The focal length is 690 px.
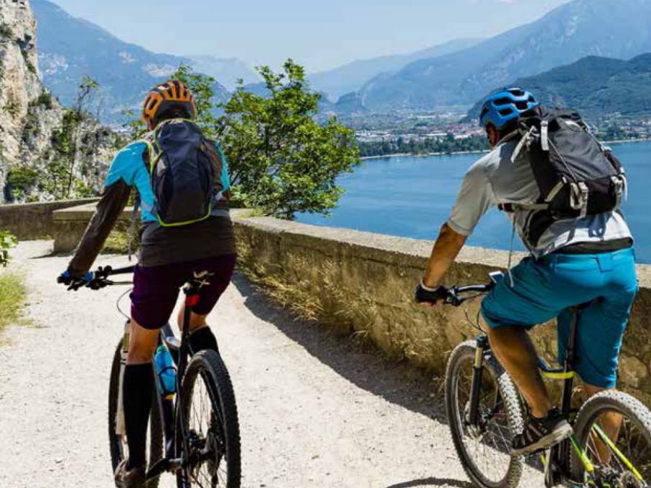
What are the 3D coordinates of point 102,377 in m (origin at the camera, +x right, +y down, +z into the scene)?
(-1.74, 1.04, 5.49)

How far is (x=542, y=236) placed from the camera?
7.65 ft

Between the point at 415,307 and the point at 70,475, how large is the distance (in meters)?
2.41

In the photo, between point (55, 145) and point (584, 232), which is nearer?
point (584, 232)

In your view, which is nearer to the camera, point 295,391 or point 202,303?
point 202,303

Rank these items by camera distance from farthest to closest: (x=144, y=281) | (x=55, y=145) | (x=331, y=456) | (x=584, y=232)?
1. (x=55, y=145)
2. (x=331, y=456)
3. (x=144, y=281)
4. (x=584, y=232)

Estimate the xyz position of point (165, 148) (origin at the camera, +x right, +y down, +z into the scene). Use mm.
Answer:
(-591, -352, 2594)

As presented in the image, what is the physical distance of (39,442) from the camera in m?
4.20

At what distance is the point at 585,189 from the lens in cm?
219

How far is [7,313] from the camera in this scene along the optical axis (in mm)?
7416

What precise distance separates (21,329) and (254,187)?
1535cm

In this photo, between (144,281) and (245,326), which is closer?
(144,281)

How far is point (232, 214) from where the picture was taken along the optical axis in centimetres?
994

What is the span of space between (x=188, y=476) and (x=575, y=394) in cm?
201

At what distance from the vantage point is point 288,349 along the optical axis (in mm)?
5977

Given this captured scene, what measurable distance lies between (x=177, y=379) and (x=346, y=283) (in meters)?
3.06

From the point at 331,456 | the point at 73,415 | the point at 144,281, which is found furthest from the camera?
the point at 73,415

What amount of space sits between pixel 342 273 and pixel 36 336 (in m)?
3.14

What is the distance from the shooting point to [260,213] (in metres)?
10.5

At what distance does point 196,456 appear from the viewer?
2.77 meters

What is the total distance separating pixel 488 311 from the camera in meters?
2.61

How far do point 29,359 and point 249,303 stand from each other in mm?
2403

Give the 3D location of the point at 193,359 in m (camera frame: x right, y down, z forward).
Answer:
(-0.52, 0.46, 2.77)
